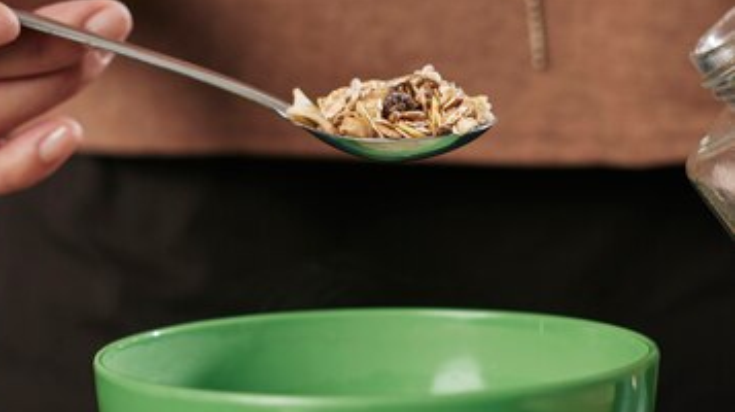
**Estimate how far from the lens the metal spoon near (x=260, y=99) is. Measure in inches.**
28.3 inches

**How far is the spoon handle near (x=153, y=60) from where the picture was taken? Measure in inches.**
27.5 inches

